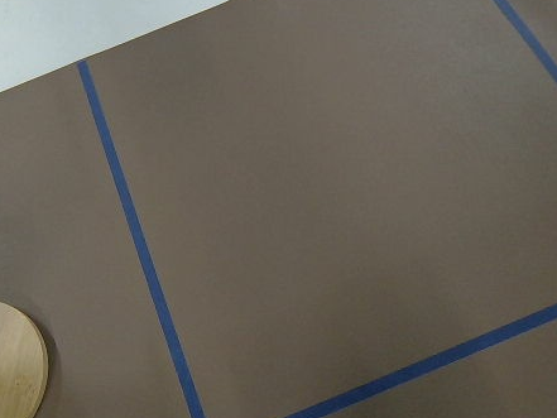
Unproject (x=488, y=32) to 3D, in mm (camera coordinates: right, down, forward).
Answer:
(196, -166, 565)

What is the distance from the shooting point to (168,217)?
0.517 meters

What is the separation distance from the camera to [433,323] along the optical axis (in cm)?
46.9

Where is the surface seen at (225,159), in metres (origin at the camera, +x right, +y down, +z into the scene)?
(-0.049, -0.045, 0.535)

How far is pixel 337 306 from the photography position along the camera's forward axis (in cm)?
47.9

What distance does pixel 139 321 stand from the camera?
1.588 ft

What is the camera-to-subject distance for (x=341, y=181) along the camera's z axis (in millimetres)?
519

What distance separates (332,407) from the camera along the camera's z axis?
0.450 m

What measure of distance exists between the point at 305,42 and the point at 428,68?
0.119 m

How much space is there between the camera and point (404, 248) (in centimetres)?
49.3

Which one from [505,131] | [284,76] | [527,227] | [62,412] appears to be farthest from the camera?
[284,76]

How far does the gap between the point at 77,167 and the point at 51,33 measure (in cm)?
27.7

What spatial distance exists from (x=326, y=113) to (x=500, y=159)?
0.509 ft

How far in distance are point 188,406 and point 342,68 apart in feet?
1.091

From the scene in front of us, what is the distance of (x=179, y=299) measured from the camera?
489 mm

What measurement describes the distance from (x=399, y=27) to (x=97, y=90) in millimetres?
301

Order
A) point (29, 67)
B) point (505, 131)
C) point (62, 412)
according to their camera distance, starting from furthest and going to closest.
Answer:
point (29, 67), point (505, 131), point (62, 412)

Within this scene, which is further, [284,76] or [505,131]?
[284,76]

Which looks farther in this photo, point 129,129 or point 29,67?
point 29,67

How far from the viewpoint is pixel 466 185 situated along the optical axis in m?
0.510

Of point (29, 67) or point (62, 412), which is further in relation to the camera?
point (29, 67)

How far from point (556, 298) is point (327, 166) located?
20.9 centimetres

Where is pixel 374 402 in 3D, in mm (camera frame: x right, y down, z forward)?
(72, 146, 450)
